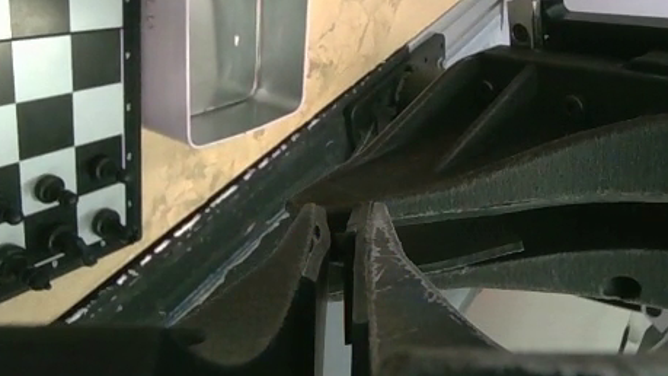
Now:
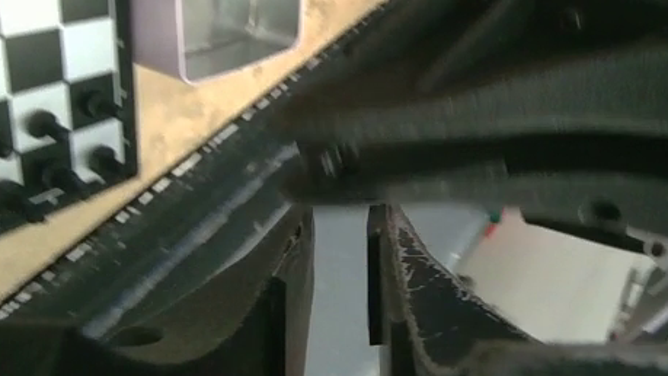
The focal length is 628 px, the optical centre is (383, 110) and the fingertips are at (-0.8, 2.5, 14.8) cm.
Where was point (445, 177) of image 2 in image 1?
[465, 259]
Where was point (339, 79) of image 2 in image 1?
[357, 165]
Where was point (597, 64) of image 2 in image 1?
[601, 141]
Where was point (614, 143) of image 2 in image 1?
[627, 226]
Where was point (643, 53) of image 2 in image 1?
[644, 127]
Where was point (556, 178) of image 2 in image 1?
[574, 255]
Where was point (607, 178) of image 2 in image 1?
[623, 252]
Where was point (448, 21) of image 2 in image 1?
[458, 108]
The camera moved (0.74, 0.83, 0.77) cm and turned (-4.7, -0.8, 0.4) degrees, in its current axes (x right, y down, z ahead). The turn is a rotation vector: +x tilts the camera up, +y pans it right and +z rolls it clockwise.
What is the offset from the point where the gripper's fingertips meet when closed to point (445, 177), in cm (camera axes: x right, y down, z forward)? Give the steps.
Same point in image 1: (465, 259)
Lens distortion: small
With the camera's turn undone = (465, 259) rotated by (4.7, 0.8, -0.4) degrees = (473, 205)
Shift in x = 473 - 445 = 28 px
Pixels from centre = 473 - 383 = 90 px
Depth = (focal length * move right - pixels from centre * move ahead) / shift = (628 * 0.74 - 90 * 0.77) / 28 = (464.72 - 69.3) / 28 = 395.42 / 28 = 14.1 cm
Right of the camera = (x - centre x) * depth / focal length = (445 - 383) * 14.1 / 628 = 1.4 cm
Down from the camera = (y - centre y) * depth / focal length = (177 - 110) * 14.1 / 628 = 1.5 cm
From the fingertips = (right, down, depth) - fingertips = (1.4, 1.5, 14.1) - (-0.8, 2.5, 14.8) = (2.2, -1.0, -0.7) cm
Between the fingers? maybe
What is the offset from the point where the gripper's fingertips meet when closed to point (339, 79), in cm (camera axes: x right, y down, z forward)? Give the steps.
Same point in image 1: (357, 165)
Lens distortion: small
With the camera's turn undone = (357, 165) rotated by (4.7, 0.8, -0.4) degrees = (366, 113)
Shift in y = 113 - 79 = 34 px
Pixels from centre = 113 - 110 = 3 px
Depth = (focal length * move down - pixels from centre * move ahead) / shift = (628 * 0.83 - 3 * 0.77) / 34 = (521.24 - 2.31) / 34 = 518.93 / 34 = 15.3 cm
Right of the camera = (x - centre x) * depth / focal length = (339 - 383) * 15.3 / 628 = -1.1 cm
Down from the camera = (y - centre y) * depth / focal length = (79 - 110) * 15.3 / 628 = -0.8 cm
From the fingertips = (right, down, depth) - fingertips = (-1.1, -0.8, 15.3) - (-0.8, 2.5, 14.8) = (-0.3, -3.3, 0.5) cm
Between the fingers? no
